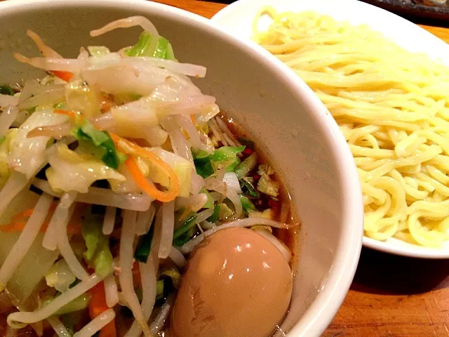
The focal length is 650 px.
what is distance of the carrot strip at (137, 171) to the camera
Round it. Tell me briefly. 9 inches.
